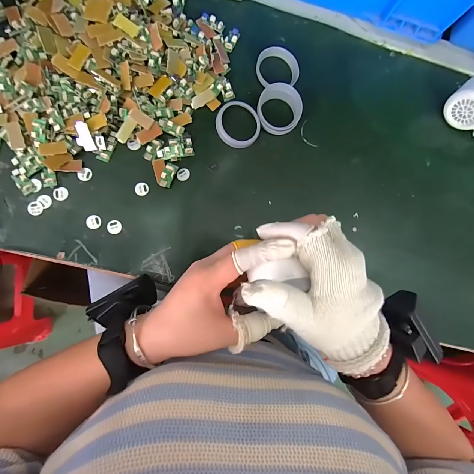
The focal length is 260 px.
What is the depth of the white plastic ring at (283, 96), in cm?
35.4
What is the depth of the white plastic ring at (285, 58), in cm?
36.3
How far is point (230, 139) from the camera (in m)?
0.341
